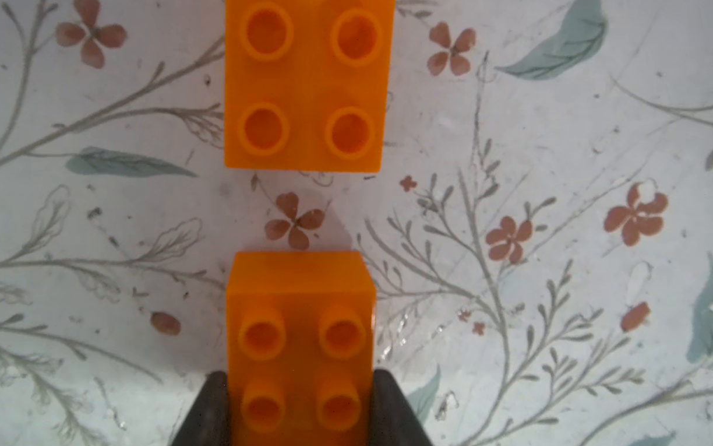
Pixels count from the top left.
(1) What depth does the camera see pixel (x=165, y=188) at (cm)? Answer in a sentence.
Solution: Relative to the camera, pixel (x=165, y=188) sits at a depth of 8.9 centimetres.
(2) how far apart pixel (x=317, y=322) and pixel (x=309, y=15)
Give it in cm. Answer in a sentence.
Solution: A straight line from pixel (x=317, y=322) to pixel (x=309, y=15) would be 5.6 centimetres long.
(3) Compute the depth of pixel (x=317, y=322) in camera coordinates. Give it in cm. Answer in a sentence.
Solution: From where the picture was taken, pixel (x=317, y=322) is about 8.3 centimetres away.
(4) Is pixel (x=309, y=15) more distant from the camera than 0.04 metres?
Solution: Yes.
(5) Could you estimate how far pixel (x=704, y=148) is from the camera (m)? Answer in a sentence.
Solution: Looking through the camera, pixel (x=704, y=148) is about 0.113 metres away.
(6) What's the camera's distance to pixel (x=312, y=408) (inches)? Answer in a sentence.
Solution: Along the camera's viewing axis, pixel (x=312, y=408) is 3.5 inches out.
